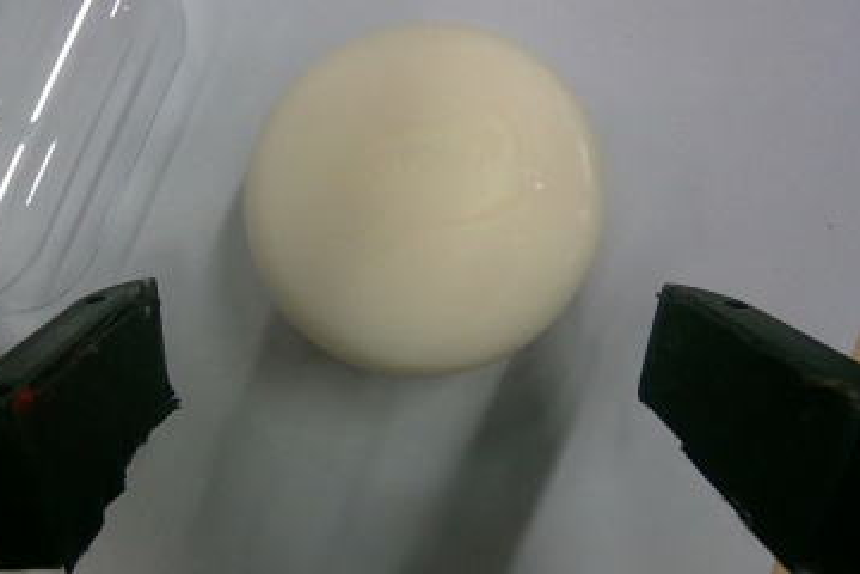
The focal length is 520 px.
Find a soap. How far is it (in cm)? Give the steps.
Position in the image: (424, 197)
Edge pixels: (244, 198), (600, 198)
Span in the image = 600 − 244 = 356 px
True span ≈ 6.1 cm
Distance = focal length × true span / span in the image = 520 × 6.1 / 356 = 8.9 cm
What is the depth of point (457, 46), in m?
0.09
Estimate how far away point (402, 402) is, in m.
0.12
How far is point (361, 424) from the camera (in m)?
0.12
